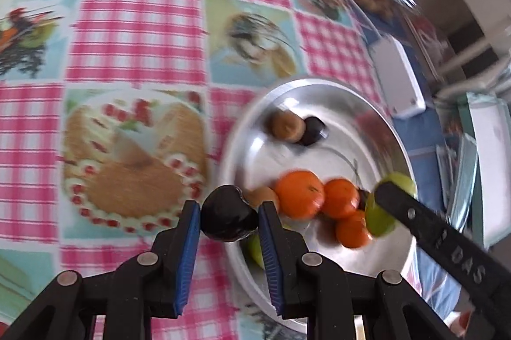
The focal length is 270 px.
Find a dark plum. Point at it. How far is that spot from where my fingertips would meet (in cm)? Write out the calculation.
Where the fingertips would meet: pixel (225, 207), depth ≈ 13.1 cm
Dark plum: pixel (228, 213), depth ≈ 12.4 cm
Forward = object depth - fingertip depth = 12.4 - 13.1 = -0.7 cm
Right of the fingertips ≈ 0.1 cm
Down from the fingertips ≈ 0.1 cm
Distance = √(forward² + right² + down²) = √((-0.7)² + 0.1² + 0.1²) = 0.7 cm
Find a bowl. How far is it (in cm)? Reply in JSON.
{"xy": [374, 110], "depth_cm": 26.1}
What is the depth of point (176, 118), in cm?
21.3
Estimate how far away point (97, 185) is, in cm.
17.5
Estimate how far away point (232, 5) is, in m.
0.28
